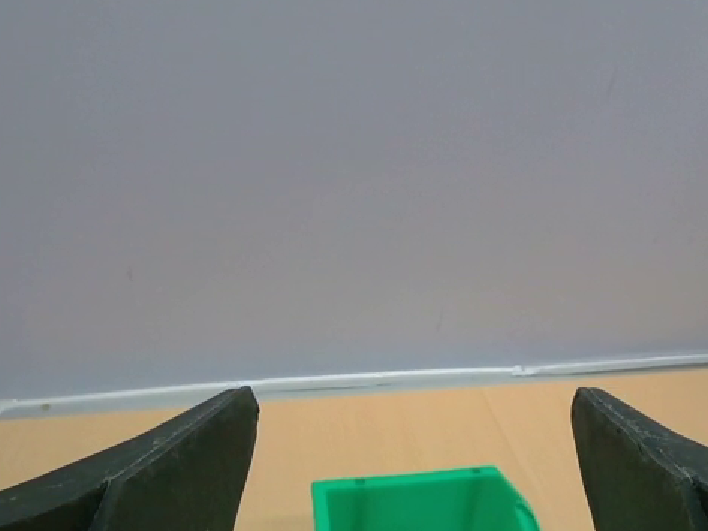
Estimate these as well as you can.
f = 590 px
Input: Is the target, the green plastic bin at column 464, row 510, left or right of where the fingers are? Tell me briefly.
Output: Right, I think.
Input: Depth reading at the green plastic bin at column 464, row 510? (in inches) Tell me briefly.
Output: Somewhere near 17.2 inches.
